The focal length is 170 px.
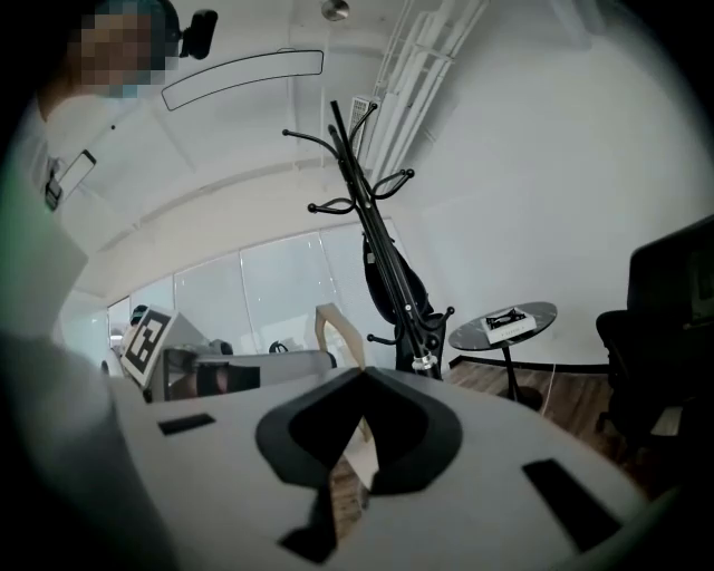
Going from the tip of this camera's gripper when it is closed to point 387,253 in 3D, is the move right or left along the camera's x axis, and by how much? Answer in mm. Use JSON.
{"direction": "right", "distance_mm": 64}

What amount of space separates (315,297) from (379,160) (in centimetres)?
186.0

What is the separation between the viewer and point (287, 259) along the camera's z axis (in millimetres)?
1980

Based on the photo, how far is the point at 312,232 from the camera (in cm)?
211.6

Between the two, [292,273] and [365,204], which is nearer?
[365,204]

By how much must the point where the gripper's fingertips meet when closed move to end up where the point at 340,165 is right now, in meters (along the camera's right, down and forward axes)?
(-0.050, -0.382, 0.308)

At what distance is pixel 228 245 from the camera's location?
1.864m

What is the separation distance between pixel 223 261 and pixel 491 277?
10.183 feet

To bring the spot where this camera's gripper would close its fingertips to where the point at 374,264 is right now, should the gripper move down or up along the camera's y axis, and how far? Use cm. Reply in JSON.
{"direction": "up", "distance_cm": 10.8}

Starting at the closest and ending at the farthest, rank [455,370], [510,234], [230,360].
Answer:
[230,360] < [510,234] < [455,370]

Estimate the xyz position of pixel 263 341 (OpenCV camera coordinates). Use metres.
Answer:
(-1.114, 0.673, 1.712)

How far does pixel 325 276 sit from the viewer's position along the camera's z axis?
79.52 inches

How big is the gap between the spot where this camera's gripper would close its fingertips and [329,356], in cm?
2.0

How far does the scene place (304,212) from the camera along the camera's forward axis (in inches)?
84.86

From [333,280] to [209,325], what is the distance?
1657mm

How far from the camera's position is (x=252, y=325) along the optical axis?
68.05 inches

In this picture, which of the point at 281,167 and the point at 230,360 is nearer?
the point at 230,360

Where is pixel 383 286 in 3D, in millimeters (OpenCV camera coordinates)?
(56, 8, 431)

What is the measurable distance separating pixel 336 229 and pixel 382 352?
1.683 metres

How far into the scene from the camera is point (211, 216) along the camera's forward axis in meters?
1.885

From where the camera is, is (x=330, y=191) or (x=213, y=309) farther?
(x=330, y=191)

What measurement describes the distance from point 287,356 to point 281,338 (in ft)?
6.406

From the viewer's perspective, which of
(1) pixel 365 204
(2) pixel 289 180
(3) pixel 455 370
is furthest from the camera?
(2) pixel 289 180

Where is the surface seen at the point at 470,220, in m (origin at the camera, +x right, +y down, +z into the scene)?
(1.122, -0.648, 1.503)

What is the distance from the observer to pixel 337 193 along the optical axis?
91.38 inches

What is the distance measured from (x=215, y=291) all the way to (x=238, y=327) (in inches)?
21.85

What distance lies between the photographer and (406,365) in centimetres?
123.5
